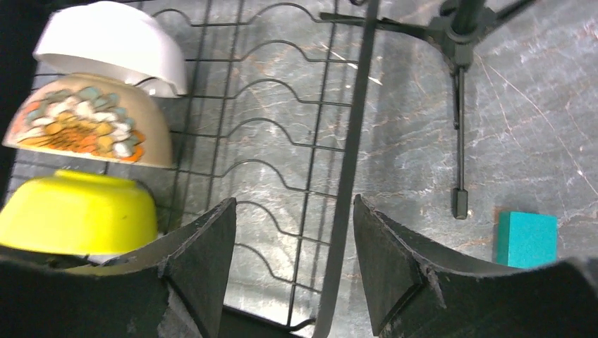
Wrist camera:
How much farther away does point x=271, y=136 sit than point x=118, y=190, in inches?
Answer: 1.7 inches
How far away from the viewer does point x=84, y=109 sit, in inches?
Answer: 8.2 inches
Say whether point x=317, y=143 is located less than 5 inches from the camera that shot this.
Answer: no
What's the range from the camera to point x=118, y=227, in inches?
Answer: 8.8 inches
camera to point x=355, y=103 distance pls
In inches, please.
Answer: 10.2 inches
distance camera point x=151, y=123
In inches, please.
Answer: 9.4 inches
